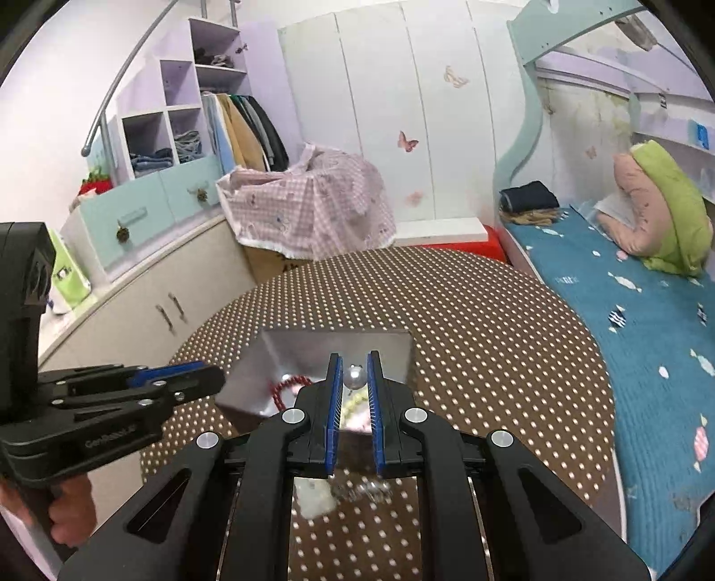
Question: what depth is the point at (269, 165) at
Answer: 55.6 inches

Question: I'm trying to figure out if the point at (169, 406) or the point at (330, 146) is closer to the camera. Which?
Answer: The point at (169, 406)

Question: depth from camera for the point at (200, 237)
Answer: 38.0 inches

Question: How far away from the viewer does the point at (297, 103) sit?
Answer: 55.1 inches

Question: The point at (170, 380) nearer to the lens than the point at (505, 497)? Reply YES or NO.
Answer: NO

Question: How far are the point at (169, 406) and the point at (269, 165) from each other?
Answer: 62.5 inches

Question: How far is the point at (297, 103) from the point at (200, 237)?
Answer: 43.4 inches

